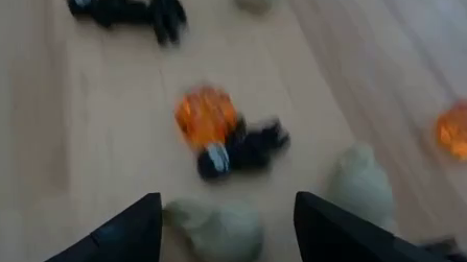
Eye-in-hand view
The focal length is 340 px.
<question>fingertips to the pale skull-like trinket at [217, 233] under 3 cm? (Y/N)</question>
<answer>Y</answer>
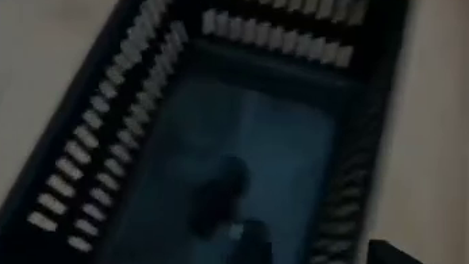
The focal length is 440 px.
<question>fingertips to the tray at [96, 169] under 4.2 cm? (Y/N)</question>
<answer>N</answer>
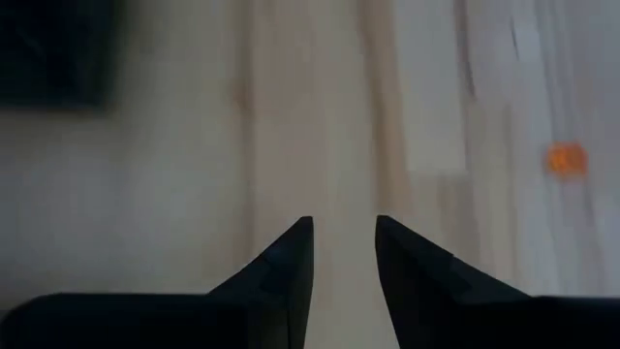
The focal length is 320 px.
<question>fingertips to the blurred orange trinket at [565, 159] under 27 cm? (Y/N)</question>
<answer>Y</answer>
